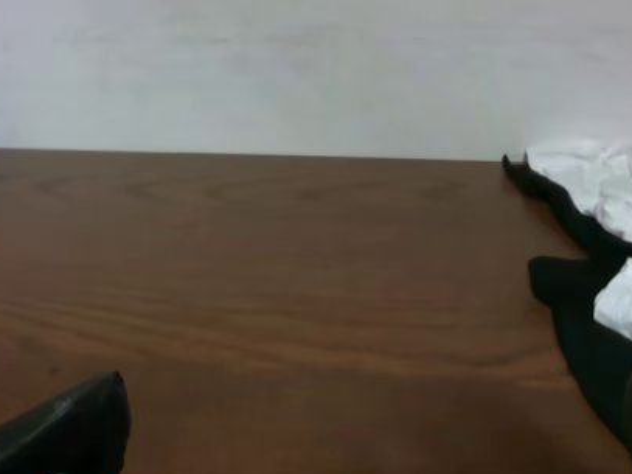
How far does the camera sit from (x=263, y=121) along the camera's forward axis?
62.0cm

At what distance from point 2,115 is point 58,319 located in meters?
0.422

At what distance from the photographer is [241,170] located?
617 millimetres

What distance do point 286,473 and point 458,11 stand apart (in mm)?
458

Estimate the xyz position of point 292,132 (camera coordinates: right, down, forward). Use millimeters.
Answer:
(-27, -128, 621)

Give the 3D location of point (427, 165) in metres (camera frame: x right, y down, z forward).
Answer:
(0.135, -0.086, 0.594)

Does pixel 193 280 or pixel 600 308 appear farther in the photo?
pixel 193 280

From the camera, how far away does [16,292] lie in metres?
0.434

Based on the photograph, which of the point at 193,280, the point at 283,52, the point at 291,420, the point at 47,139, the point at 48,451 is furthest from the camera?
the point at 47,139

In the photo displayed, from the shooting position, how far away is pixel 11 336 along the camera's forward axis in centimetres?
38.9

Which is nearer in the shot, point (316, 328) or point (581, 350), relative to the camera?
point (581, 350)

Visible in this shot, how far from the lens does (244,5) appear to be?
54.4 centimetres

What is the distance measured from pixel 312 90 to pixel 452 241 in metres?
0.253

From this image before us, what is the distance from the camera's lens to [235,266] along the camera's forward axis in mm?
443

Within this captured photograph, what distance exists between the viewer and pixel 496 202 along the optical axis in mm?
508

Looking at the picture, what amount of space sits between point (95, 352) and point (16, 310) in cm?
9.6

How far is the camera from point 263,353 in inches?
13.85

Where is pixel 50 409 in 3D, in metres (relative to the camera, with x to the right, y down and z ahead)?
(-0.040, 0.026, 0.082)

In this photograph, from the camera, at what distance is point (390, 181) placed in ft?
1.859

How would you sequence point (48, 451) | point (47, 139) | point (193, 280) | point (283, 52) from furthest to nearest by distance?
1. point (47, 139)
2. point (283, 52)
3. point (193, 280)
4. point (48, 451)

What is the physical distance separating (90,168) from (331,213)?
328 mm

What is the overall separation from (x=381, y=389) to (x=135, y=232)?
302mm
